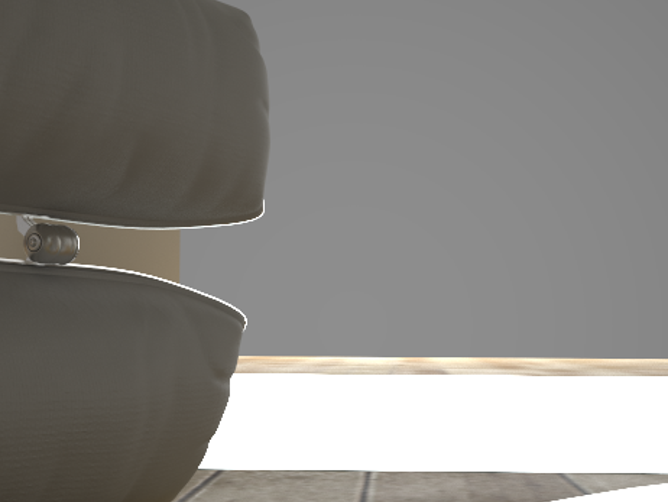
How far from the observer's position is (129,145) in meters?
0.60

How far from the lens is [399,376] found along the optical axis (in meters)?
3.32

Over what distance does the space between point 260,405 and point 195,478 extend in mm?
979

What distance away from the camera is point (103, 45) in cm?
57

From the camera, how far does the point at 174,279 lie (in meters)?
6.14

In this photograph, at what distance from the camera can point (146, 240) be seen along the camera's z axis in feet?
20.2

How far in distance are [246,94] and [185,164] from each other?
2.4 inches

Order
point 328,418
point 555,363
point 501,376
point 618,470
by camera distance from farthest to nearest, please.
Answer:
point 555,363 > point 501,376 > point 328,418 > point 618,470

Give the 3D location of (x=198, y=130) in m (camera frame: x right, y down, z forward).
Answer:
(-0.07, -0.06, 0.64)

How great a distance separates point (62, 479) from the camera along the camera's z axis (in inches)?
23.3

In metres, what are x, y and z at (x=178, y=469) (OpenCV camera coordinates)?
(-0.08, 0.12, 0.69)

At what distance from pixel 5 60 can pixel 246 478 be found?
1.77ft

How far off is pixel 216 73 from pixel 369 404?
1.41 m

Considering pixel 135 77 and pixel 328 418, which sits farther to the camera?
pixel 328 418

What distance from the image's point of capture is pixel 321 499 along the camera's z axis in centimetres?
86

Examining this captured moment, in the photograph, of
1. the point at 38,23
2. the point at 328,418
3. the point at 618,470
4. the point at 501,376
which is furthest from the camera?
the point at 501,376

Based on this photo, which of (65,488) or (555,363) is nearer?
(65,488)

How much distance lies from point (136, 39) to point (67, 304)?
13 cm

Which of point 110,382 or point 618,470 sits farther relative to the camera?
point 618,470

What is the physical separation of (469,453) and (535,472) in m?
0.16

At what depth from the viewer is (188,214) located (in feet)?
2.31

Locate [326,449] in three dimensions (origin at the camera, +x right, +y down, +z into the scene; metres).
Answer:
(-0.01, 0.19, 1.24)

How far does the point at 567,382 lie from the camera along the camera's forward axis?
117 inches
